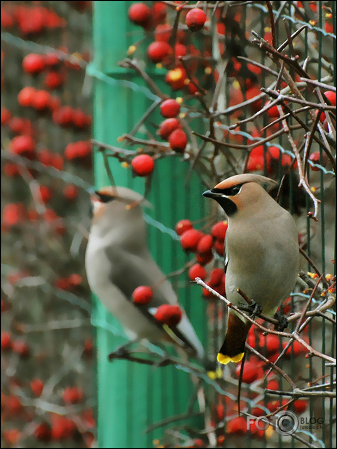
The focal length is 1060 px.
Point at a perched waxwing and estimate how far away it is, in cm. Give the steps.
Pixel: (253, 253)
Edges: (238, 360), (257, 176)
Size in pixels = sqrt((257 - 238)**2 + (360 - 176)**2) = 185 px
Real size ~ 17.0 cm
Depth = focal length * real size / size in pixels = 1060 * 17.0 / 185 = 97.4 cm
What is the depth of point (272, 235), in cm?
96.1
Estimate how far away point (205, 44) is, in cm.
142.7
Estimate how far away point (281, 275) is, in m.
0.97
